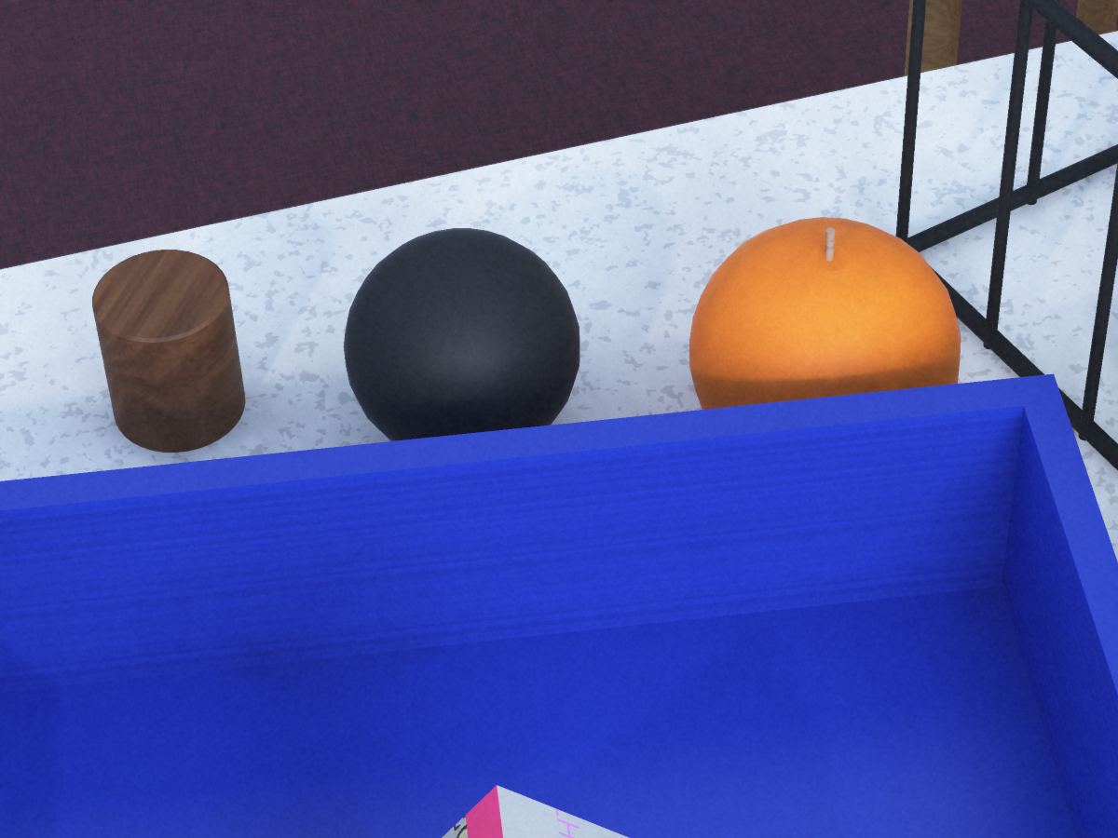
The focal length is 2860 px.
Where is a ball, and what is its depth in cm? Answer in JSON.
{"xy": [461, 338], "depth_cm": 79.9}
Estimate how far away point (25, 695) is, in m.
0.79
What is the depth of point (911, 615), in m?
0.80
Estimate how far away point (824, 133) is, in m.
0.95
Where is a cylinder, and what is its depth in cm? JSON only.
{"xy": [170, 350], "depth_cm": 82.4}
